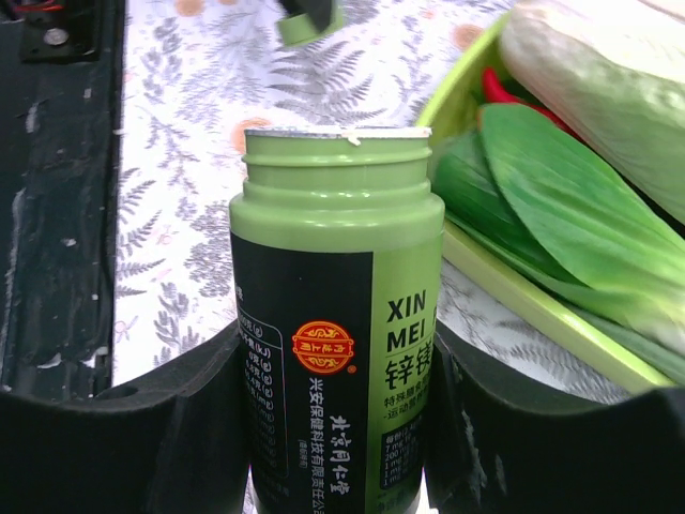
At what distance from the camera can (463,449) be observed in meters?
0.08

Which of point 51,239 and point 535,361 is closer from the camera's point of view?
point 535,361

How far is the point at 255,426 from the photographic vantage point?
0.339ft

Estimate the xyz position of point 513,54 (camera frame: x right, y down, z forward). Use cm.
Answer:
(11.9, -14.5, 29.1)

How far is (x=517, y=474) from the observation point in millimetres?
60

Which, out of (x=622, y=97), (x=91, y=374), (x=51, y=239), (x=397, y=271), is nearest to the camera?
(x=397, y=271)

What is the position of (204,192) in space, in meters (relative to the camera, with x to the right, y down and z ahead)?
(-0.113, -0.057, 0.344)

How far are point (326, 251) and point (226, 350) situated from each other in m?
0.04

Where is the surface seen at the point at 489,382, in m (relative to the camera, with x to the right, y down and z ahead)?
(0.028, 0.023, 0.081)

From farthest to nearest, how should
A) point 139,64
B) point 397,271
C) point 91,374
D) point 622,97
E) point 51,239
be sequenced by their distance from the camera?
point 139,64
point 51,239
point 91,374
point 622,97
point 397,271

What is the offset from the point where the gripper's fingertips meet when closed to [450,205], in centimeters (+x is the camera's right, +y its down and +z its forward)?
(6.5, -5.3, 9.9)

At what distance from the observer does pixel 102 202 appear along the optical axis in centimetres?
34.0

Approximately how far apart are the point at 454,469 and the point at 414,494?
2.8cm

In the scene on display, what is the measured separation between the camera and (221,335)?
11.3 centimetres

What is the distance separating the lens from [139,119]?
1.205 ft

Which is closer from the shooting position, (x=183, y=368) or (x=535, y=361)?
(x=183, y=368)

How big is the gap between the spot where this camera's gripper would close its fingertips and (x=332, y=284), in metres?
0.07

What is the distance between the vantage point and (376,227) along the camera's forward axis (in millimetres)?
78

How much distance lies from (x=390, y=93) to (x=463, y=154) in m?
0.18

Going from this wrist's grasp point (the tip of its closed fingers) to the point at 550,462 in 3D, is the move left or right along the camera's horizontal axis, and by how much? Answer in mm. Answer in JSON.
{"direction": "right", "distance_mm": 28}

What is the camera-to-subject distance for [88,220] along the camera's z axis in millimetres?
335

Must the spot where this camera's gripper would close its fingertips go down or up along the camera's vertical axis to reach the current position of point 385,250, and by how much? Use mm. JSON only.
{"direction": "up", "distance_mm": 21}

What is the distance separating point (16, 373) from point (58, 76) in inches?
10.59

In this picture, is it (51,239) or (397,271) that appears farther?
(51,239)

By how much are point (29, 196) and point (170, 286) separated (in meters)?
0.15

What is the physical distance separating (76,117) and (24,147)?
49 mm

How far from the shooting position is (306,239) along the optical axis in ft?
0.26
